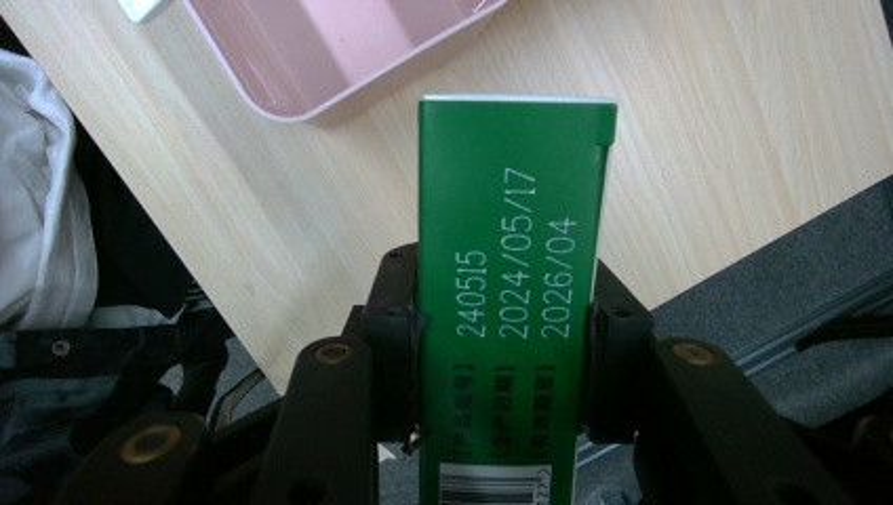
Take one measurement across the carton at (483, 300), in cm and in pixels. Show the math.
Physical span ~ 2.8 cm
Edges: (420, 300), (590, 300)
Span in the image = 590 - 420 = 170 px
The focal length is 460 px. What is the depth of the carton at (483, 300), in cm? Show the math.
Distance = focal length * physical span / span in the image = 460 * 2.8 / 170 = 7.6 cm
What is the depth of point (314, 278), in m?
0.377
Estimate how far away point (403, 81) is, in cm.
32.0
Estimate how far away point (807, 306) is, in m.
1.134
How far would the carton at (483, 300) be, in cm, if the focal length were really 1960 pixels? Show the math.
Distance = focal length * physical span / span in the image = 1960 * 2.8 / 170 = 32.3 cm
